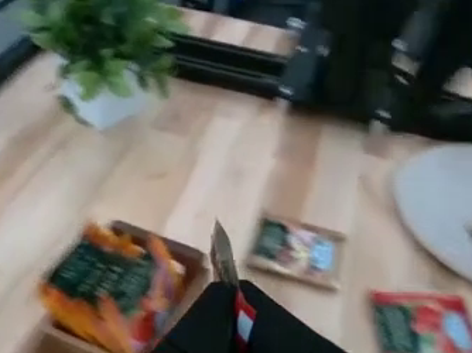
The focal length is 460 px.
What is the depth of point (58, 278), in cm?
26.7
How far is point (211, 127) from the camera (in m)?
0.490
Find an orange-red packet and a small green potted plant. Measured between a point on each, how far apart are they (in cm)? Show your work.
Orange-red packet: pixel (106, 280), depth ≈ 27.3 cm
Small green potted plant: pixel (101, 30), depth ≈ 40.3 cm
Difference across the image ≈ 20.7 cm
Depth difference = 40.3 - 27.3 = 13.0 cm
Total distance = √(difference across the image² + depth difference²) = √(20.7² + 13.0²) = 24.4 cm
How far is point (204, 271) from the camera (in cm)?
29.7
